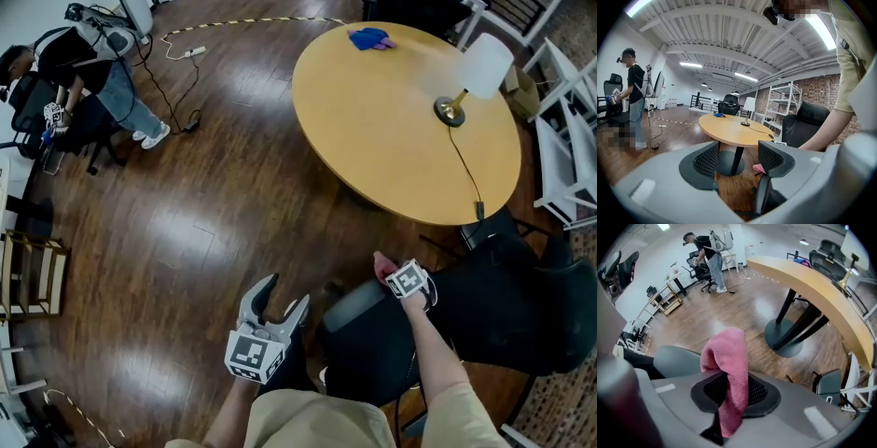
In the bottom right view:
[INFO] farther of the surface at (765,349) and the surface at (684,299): The surface at (684,299).
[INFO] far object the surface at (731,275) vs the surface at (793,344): The surface at (731,275).
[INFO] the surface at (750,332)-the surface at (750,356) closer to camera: The surface at (750,356).
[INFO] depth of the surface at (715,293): 142.8 centimetres.
